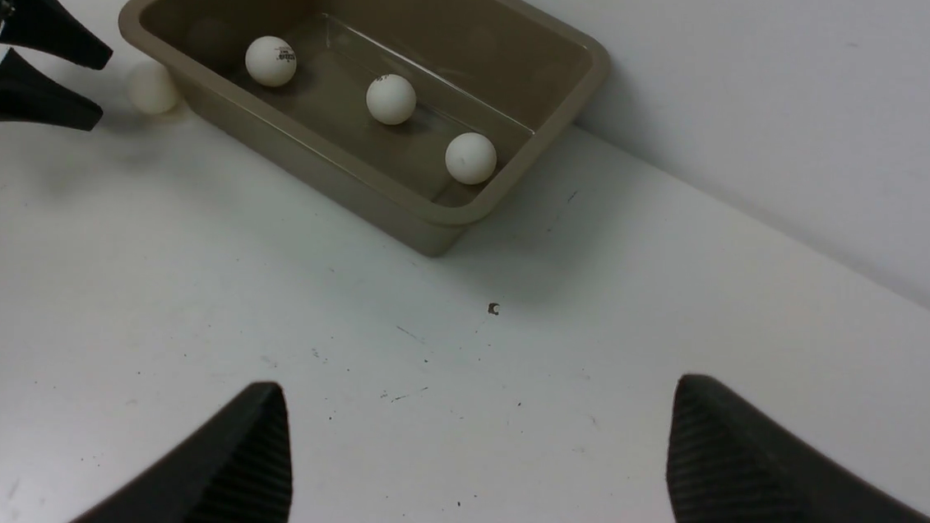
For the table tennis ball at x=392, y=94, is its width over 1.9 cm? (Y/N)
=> Y.
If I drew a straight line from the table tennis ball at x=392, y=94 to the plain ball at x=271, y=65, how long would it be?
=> 9.8 cm.
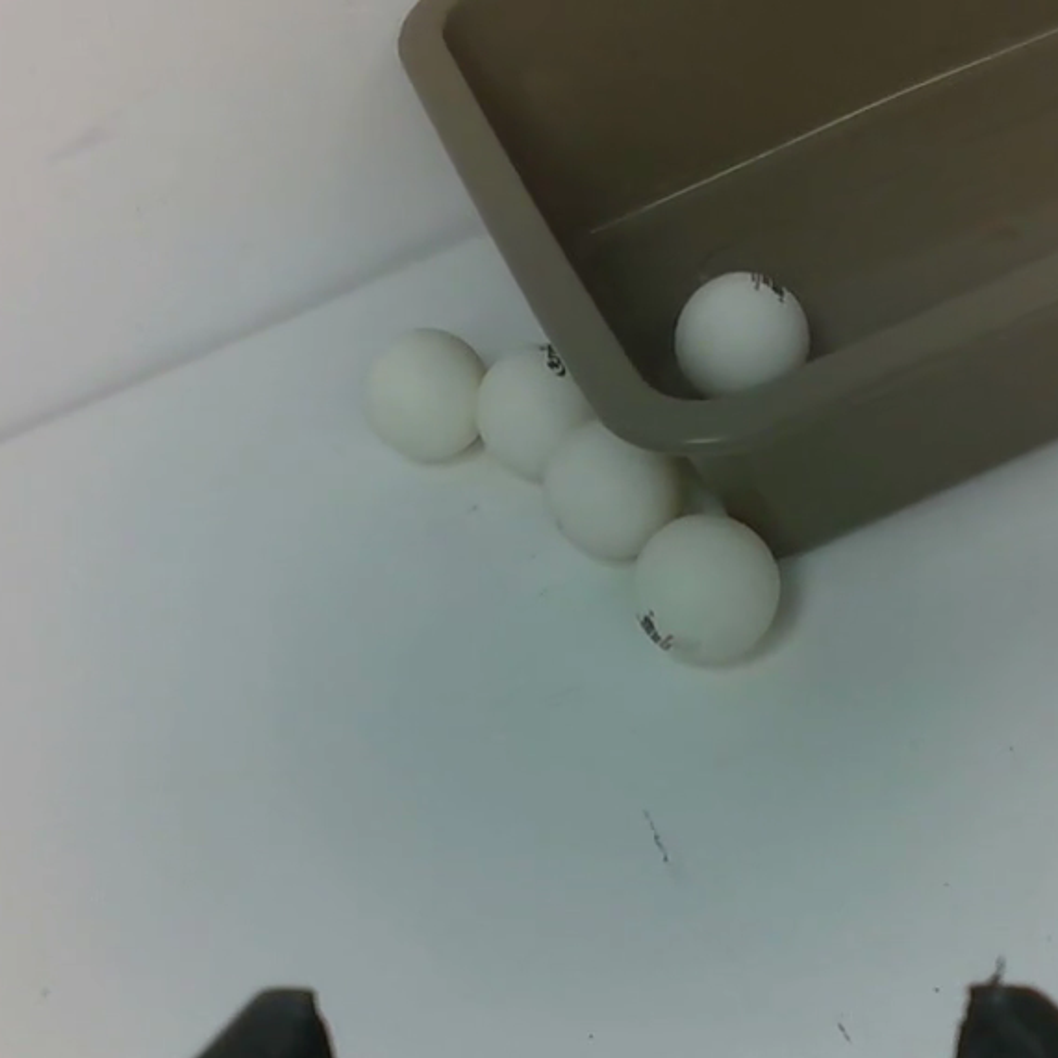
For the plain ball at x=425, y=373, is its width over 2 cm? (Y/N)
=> Y.
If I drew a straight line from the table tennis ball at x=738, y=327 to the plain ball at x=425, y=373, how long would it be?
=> 10.2 cm.
